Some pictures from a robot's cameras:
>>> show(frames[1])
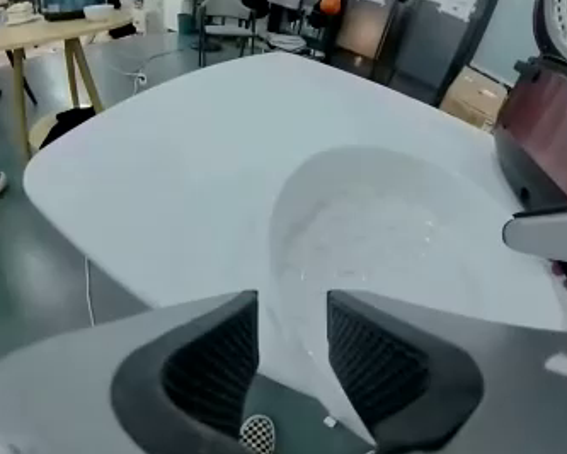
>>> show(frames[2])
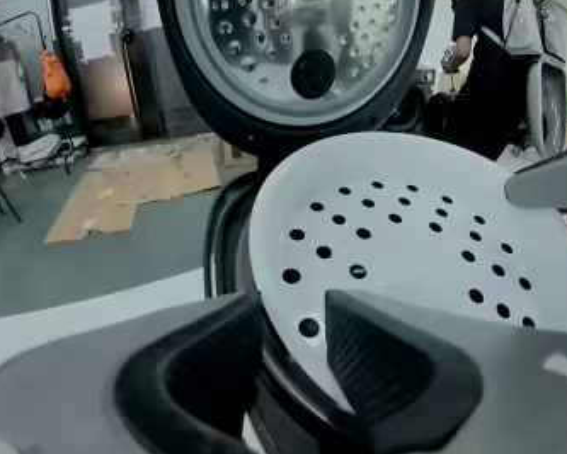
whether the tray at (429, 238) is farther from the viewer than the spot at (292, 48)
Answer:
nope
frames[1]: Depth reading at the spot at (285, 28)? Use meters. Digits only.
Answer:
2.83
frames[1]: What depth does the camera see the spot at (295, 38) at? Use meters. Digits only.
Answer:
2.66
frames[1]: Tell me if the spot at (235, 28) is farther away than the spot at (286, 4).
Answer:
nope
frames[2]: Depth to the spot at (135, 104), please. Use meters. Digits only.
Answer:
2.22
